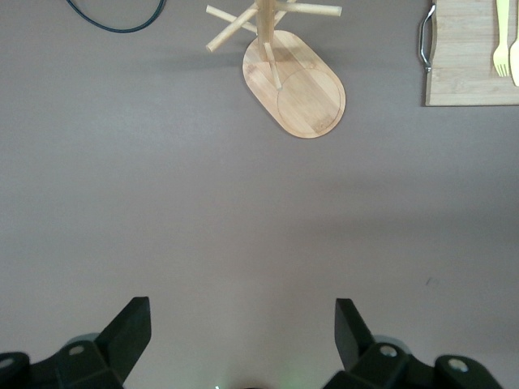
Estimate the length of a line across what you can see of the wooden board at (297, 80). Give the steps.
True size ~ 13.5 cm
Edge pixels: (267, 109), (321, 59)
Size in pixels = sqrt((321 - 267)**2 + (109 - 59)**2) = 74 px
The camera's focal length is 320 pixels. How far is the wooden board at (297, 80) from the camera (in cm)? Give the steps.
Depth = focal length * true size / size in pixels = 320 * 13.5 / 74 = 58.4 cm
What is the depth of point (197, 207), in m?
0.637
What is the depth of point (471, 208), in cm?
63.4
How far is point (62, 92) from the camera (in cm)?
60.2
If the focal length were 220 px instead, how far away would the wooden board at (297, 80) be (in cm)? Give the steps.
Depth = focal length * true size / size in pixels = 220 * 13.5 / 74 = 40.1 cm
